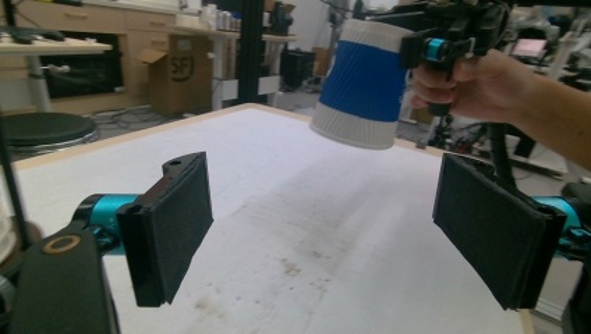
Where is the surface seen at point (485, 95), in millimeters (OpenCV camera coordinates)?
(194, -73, 307)

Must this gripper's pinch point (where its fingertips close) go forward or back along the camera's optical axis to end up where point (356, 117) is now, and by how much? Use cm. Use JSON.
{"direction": "forward", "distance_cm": 12.6}

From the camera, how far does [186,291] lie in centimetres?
21.9

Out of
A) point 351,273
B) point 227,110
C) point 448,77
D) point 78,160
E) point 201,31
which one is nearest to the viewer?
point 351,273

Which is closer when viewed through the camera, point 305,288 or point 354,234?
point 305,288

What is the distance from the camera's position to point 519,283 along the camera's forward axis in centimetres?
6.2

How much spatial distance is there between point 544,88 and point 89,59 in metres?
2.86

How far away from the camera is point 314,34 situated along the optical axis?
15.319 ft

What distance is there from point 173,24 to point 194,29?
90.4cm

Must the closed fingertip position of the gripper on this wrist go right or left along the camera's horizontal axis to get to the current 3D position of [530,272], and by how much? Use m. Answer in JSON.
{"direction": "right", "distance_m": 0.038}

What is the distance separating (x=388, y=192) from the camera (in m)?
0.40

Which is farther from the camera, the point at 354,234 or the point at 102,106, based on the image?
the point at 102,106

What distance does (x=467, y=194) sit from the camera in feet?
0.25

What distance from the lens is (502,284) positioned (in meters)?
0.07

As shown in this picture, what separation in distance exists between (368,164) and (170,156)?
29.6 centimetres

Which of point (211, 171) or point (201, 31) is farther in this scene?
point (201, 31)

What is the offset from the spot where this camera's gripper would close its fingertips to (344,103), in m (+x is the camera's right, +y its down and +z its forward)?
(0.029, -0.057, 0.127)

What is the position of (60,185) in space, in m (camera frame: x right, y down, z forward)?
(-0.253, 0.021, 0.323)

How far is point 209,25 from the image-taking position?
7.043ft

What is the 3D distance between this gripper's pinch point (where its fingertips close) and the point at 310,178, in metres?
0.30

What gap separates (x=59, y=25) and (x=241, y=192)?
98.90 inches

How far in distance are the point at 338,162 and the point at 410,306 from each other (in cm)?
27.2

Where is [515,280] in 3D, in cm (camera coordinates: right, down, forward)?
(4.6, 2.4, 6.3)

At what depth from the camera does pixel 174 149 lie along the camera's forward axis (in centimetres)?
44.5

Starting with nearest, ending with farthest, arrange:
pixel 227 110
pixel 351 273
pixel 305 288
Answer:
pixel 305 288
pixel 351 273
pixel 227 110

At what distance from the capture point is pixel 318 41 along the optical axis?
4.80m

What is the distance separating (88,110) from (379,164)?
2.65 metres
